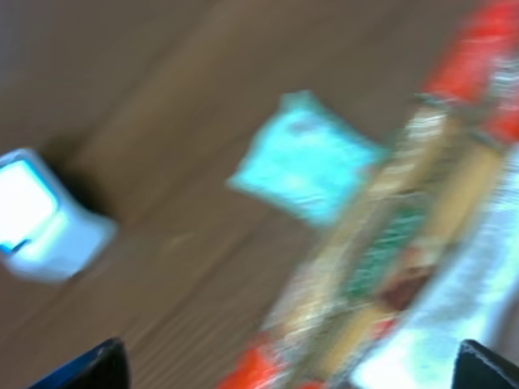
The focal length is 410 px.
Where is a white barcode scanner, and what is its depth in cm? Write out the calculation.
Location: (39, 231)
Edges: (0, 259), (64, 188)
Span in the image = sqrt((64 - 0)**2 + (259 - 188)**2) = 96 px
Physical span ~ 10.0 cm
Distance = focal length * physical span / span in the image = 410 * 10.0 / 96 = 42.7 cm
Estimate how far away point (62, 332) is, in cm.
47.1
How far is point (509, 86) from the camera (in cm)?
23.1
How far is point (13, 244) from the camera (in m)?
0.430
